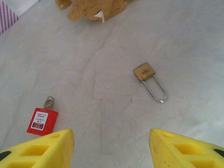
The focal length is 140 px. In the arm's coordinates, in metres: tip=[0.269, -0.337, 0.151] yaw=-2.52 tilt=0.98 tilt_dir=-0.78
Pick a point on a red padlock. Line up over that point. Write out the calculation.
Red padlock: pixel (42, 120)
Spot straight below the gripper: (131, 149)
Offset right in the picture: about -0.149 m
Offset up in the picture: about 0.046 m
Picture right, in the arm's axes = (cos(yaw), sin(yaw)) = (cos(-2.52), sin(-2.52)) = (-0.813, -0.582)
Picture up, in the arm's axes = (-sin(yaw), cos(yaw)) = (0.582, -0.813)
Move = offset right * picture right + offset up * picture up = -0.149 * (-0.813, -0.582) + 0.046 * (0.582, -0.813) = (0.148, 0.049) m
New position = tip + move = (0.269, -0.337) + (0.148, 0.049) = (0.417, -0.288) m
Distance to move = sqrt(0.148^2 + 0.049^2) = 0.156 m
Lined up to begin with (within 0.02 m)? 0.156 >= 0.02, so no
